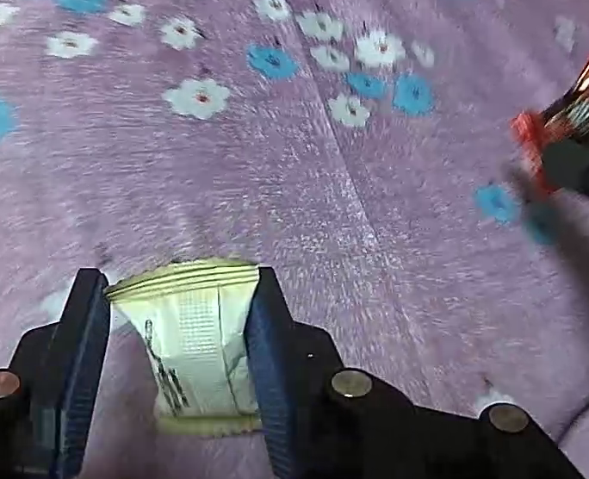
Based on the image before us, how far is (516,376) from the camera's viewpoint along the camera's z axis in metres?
0.194

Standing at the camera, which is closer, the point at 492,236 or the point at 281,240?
the point at 281,240

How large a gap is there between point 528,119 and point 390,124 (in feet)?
0.215

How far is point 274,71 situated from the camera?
231 millimetres

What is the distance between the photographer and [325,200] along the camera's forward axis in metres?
0.204

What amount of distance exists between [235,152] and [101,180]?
53mm

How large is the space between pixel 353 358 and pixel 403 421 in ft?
0.319

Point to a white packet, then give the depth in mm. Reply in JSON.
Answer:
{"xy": [196, 348], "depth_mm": 116}

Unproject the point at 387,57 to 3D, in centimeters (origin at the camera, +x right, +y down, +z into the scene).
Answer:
(5.1, -9.2, 26.4)

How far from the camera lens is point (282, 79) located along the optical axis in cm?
22.9

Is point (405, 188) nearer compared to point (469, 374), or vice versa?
point (469, 374)

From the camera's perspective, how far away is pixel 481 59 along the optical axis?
299mm

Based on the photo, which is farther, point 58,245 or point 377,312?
point 377,312

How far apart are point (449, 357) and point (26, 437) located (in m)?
0.153

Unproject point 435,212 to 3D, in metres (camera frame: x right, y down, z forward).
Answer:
(0.060, -0.010, 0.221)

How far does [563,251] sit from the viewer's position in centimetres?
24.1

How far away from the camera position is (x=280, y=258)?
0.606ft

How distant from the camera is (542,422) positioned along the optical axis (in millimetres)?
188
